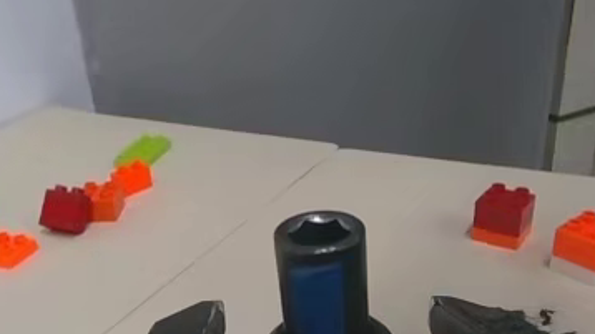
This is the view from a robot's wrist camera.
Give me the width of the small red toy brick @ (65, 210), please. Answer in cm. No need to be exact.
approx. 3 centimeters
